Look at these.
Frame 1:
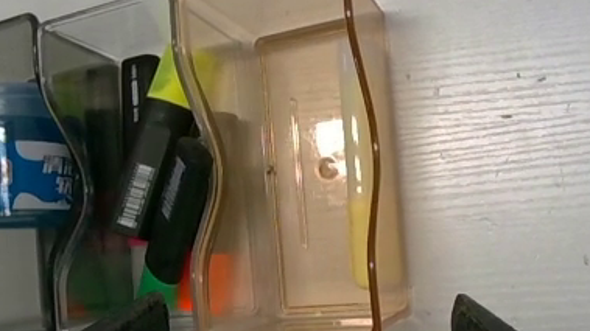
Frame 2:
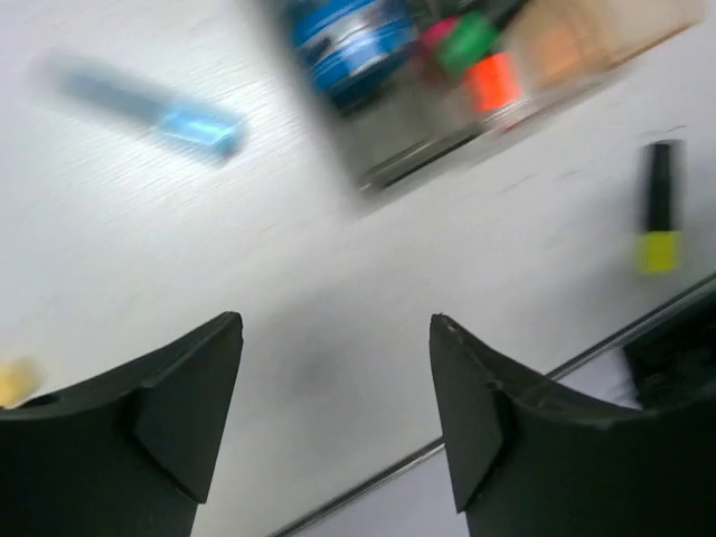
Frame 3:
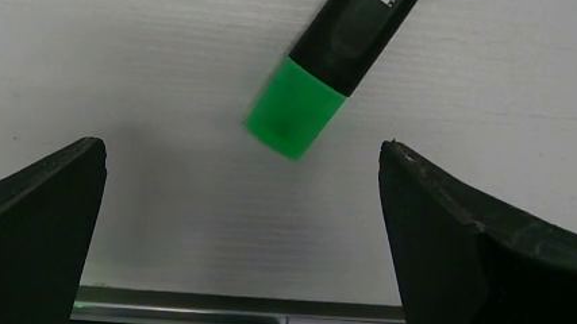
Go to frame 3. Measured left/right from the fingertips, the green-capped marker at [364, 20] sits 4.1 centimetres to the right.
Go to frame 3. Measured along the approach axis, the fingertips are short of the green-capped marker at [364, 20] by 5.4 centimetres.
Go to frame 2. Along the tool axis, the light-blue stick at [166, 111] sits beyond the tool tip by 16.2 centimetres.
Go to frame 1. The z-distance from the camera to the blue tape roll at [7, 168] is 30.5 centimetres.
